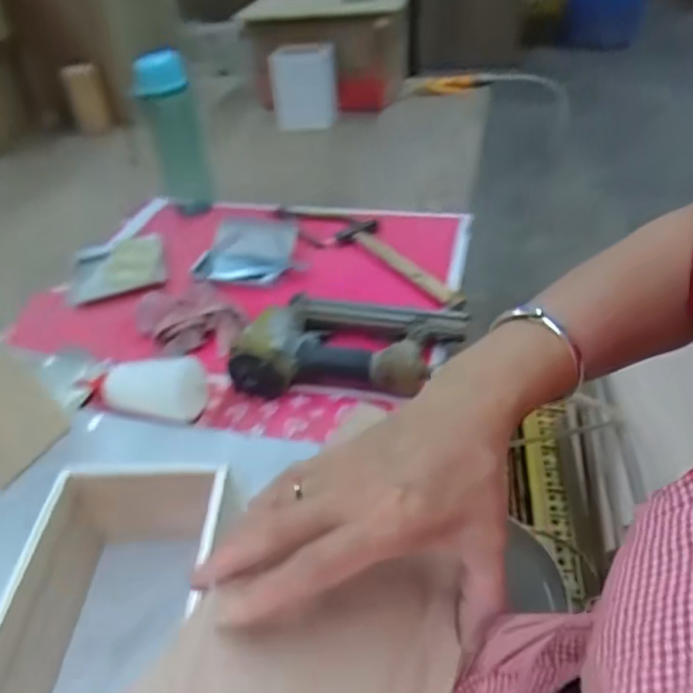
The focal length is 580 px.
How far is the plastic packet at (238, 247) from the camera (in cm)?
83.7
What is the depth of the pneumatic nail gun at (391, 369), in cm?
63.5
